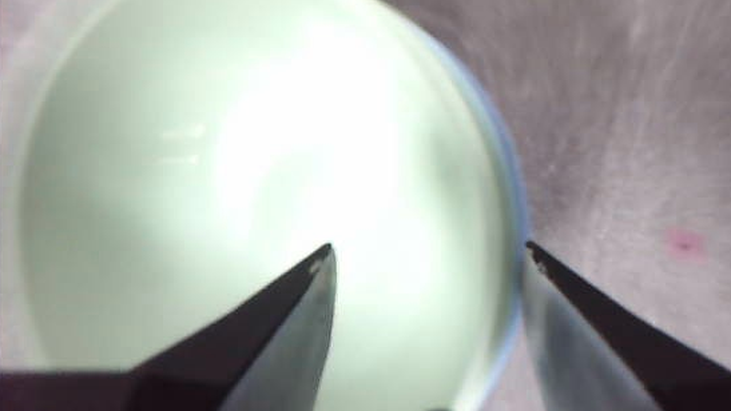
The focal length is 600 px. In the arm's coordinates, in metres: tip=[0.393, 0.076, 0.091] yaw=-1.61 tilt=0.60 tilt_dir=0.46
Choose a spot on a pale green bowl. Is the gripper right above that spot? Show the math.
Pale green bowl: pixel (234, 114)
Spot straight below the gripper: (472, 252)
Gap right in the image ≈ -0.083 m
Gap up in the image ≈ 0.044 m
Image right, in the arm's axes = (cos(yaw), sin(yaw)) = (cos(-1.61), sin(-1.61)) = (-0.039, -0.999)
Image up, in the arm's axes = (-sin(yaw), cos(yaw)) = (0.999, -0.039)
Move = gap right * image right + gap up * image up = -0.083 * (-0.039, -0.999) + 0.044 * (0.999, -0.039) = (0.047, 0.081) m
Goal = tip + move = (0.393, 0.076) + (0.047, 0.081) = (0.440, 0.157) m
Distance to move = sqrt(0.047^2 + 0.081^2) = 0.094 m
Lined up (within 0.02 m)? 0.094 >= 0.02, so no
